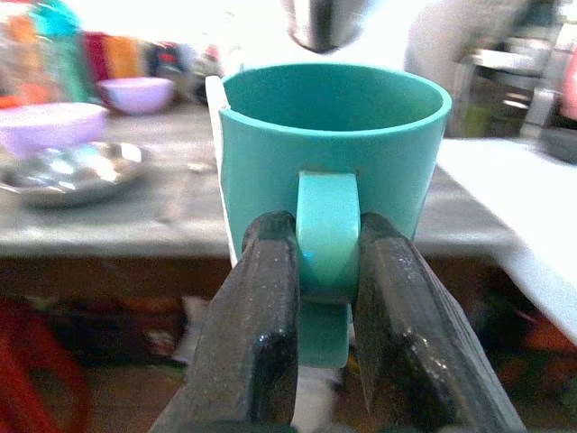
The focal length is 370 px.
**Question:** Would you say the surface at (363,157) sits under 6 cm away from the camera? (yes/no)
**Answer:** no

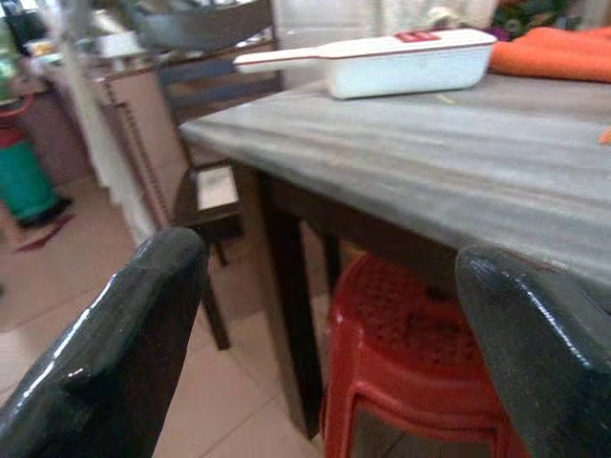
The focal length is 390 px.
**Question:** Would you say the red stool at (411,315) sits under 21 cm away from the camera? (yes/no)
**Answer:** no

